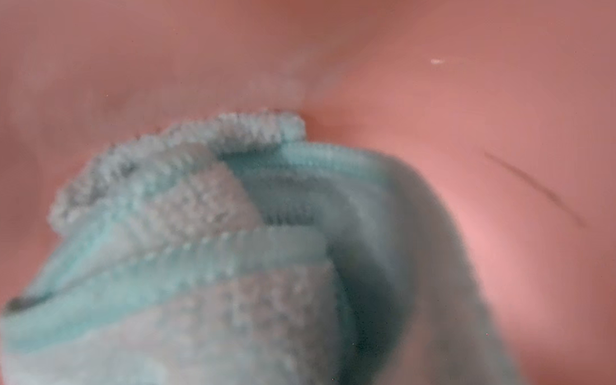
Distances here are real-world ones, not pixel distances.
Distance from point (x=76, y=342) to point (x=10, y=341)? Measured point to point, point (x=10, y=341) and point (x=76, y=342) are 13 millimeters apart.
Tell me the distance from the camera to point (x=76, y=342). The depth at point (x=76, y=342) is 67 millimeters.
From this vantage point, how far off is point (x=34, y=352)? The image puts point (x=34, y=352) at a depth of 67 millimeters.
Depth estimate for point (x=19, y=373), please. The distance between the lens and point (x=19, y=373) is 68 millimeters.
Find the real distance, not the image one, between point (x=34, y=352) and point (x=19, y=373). Point (x=34, y=352) and point (x=19, y=373) are 5 millimeters apart.
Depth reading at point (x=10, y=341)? Judging by eye, point (x=10, y=341) is 68 millimeters from the camera.
